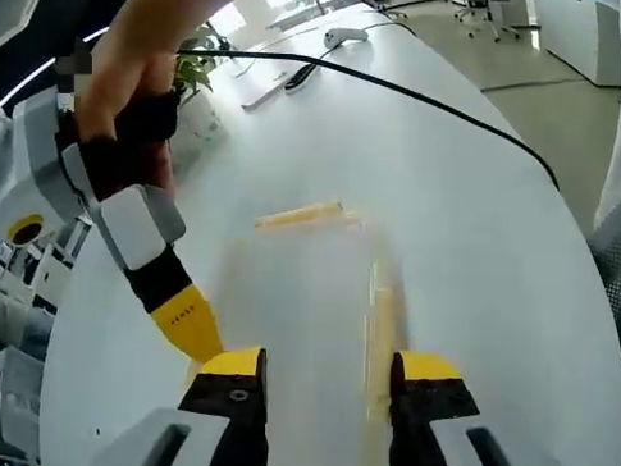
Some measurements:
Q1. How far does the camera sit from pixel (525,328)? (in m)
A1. 0.131 m.

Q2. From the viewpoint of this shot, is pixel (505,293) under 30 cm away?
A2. Yes.

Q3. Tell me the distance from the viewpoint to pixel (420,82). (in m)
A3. 0.349 m.

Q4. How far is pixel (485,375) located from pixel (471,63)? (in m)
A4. 2.491 m.

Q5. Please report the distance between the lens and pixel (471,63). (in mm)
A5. 1656 mm.

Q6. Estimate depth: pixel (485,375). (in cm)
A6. 12.9 cm.

